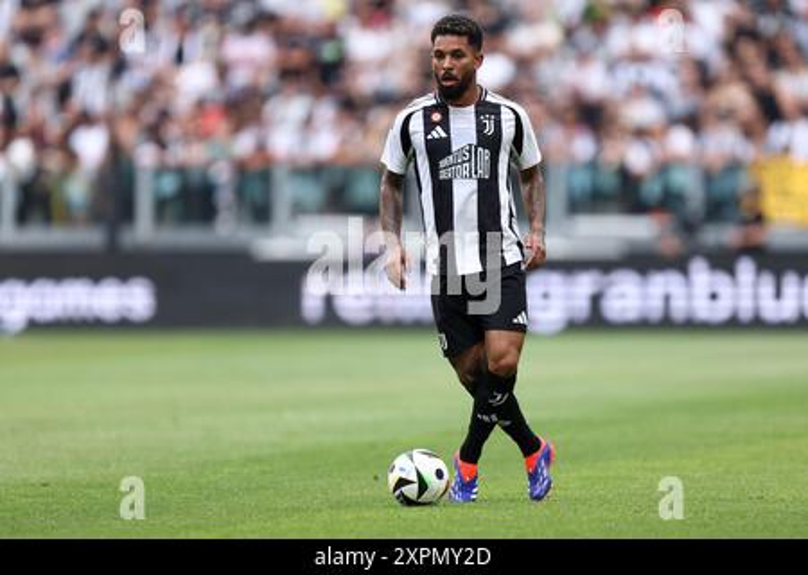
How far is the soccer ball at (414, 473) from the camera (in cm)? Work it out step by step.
Edges: (386, 477), (450, 476)
Actual size ≈ 34.1 cm
Size in the image = √((450 − 386)² + (477 − 476)²) = 64 px
Focal length ≈ 3580 px
Depth = focal length × actual size ÷ size in the image = 3580 × 34.1 ÷ 64 = 1907.5 cm
